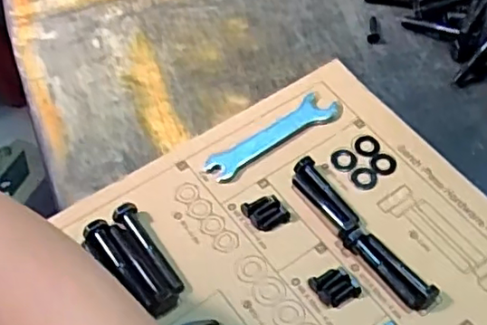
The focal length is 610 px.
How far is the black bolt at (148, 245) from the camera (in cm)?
40.2
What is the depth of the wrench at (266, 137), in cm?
46.5
